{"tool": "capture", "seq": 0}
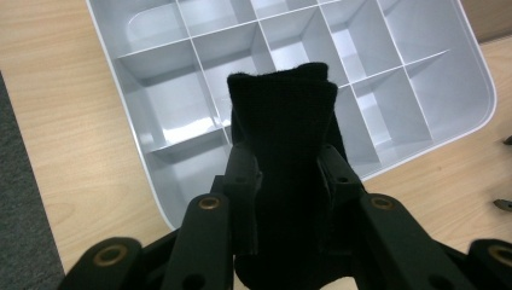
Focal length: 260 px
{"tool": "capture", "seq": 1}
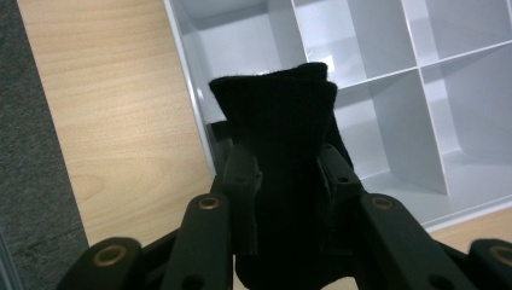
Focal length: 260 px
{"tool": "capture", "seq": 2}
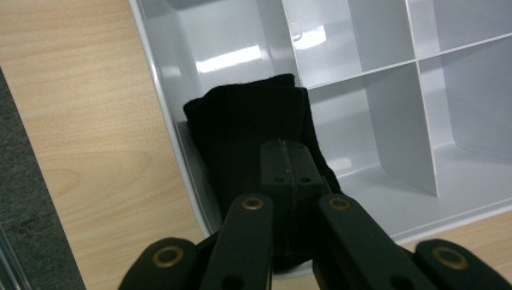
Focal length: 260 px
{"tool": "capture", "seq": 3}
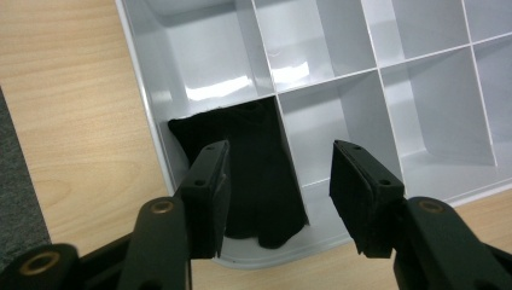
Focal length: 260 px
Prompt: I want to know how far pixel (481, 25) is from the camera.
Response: Somewhere near 20.6cm.

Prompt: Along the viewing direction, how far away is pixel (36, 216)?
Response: Roughly 78.8cm.

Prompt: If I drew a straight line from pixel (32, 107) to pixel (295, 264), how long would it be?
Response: Somewhere around 22.1cm.

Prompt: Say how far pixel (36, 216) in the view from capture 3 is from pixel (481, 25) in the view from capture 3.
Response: 107.1cm

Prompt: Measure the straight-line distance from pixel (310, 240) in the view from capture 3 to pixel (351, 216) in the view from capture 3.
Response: Estimated: 5.7cm.

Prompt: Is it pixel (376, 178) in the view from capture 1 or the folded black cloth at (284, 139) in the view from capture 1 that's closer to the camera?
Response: It's the folded black cloth at (284, 139) in the view from capture 1.

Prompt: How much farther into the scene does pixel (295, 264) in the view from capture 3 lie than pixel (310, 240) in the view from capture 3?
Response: Something like 7.4cm.

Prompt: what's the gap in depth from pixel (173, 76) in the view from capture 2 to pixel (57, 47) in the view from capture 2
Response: Around 5.8cm, I think.

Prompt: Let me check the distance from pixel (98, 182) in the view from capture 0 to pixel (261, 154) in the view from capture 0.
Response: roughly 21.4cm

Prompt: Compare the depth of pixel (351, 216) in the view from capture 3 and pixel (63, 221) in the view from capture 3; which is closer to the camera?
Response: Pixel (351, 216) in the view from capture 3 is the nearer one.

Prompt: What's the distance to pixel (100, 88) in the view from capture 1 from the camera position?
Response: About 18.3cm from the camera.

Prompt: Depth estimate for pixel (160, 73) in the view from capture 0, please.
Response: 25.6cm.

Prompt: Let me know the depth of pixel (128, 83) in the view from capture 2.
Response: It's about 17.1cm away.

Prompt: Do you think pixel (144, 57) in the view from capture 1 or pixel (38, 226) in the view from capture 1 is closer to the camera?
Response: Pixel (144, 57) in the view from capture 1 sits closer.

